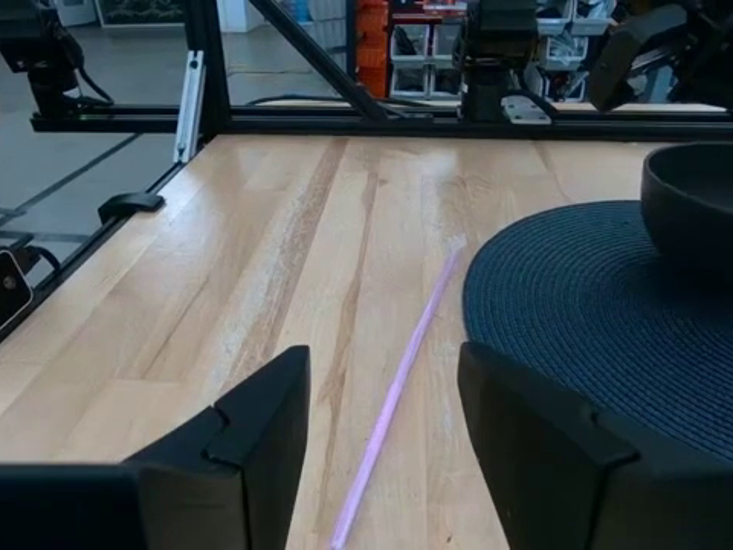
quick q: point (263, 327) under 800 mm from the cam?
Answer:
Yes.
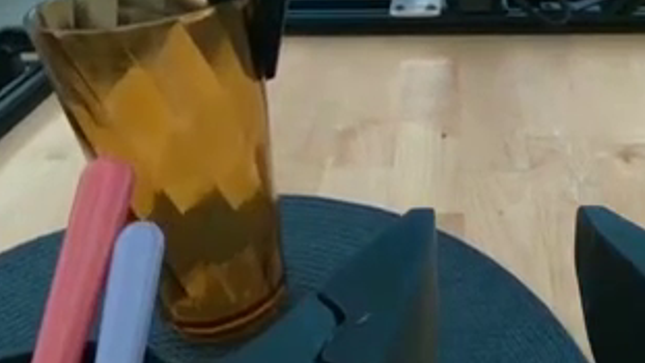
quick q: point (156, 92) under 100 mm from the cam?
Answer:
No.
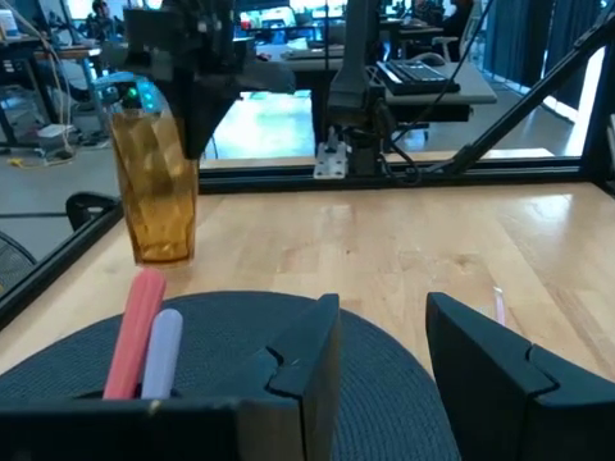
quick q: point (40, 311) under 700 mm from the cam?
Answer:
Yes.
